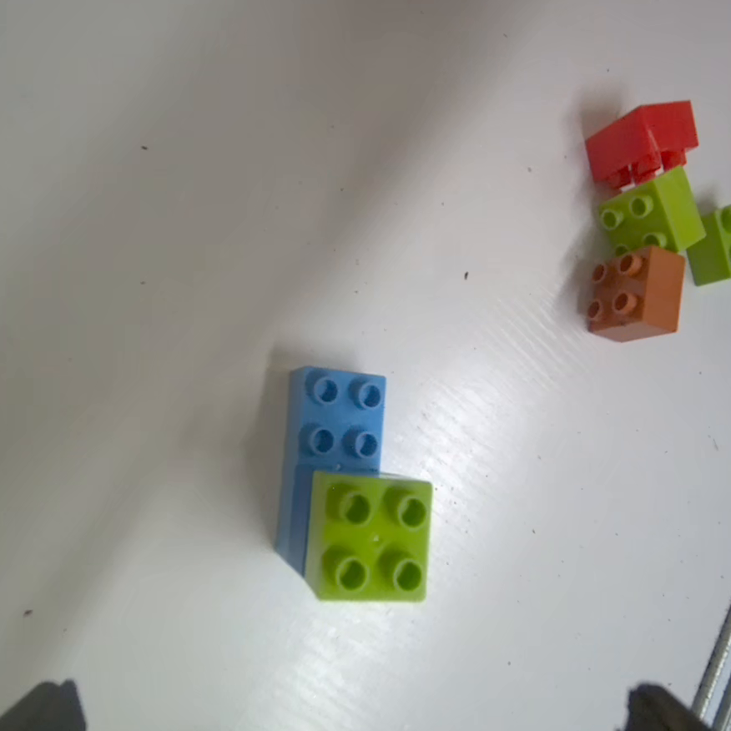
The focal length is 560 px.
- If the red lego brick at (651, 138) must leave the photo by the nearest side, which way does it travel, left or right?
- Right.
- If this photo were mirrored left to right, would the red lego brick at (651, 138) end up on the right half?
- No.
